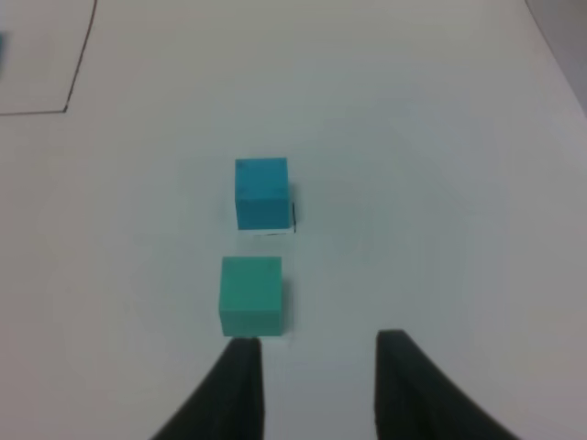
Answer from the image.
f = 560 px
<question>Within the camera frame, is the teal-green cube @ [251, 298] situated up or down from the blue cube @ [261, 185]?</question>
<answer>down</answer>
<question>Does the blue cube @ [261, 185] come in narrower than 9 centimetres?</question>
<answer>yep</answer>
